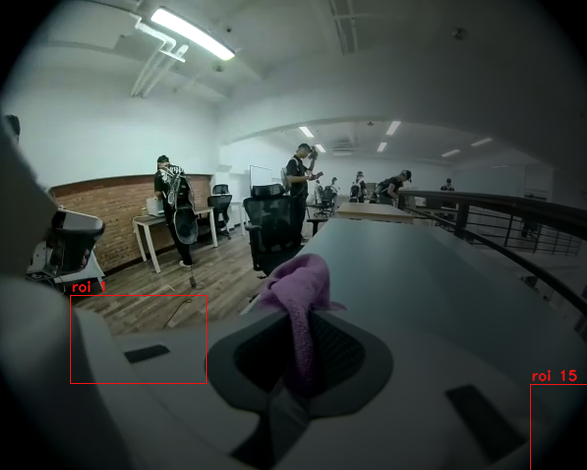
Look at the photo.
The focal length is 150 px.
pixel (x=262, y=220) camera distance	1.41 meters
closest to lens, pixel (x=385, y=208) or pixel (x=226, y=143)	Pixel (x=385, y=208)
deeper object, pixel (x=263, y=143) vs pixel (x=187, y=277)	Pixel (x=263, y=143)
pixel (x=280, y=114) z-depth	2.17 meters
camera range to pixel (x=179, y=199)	1.58 meters
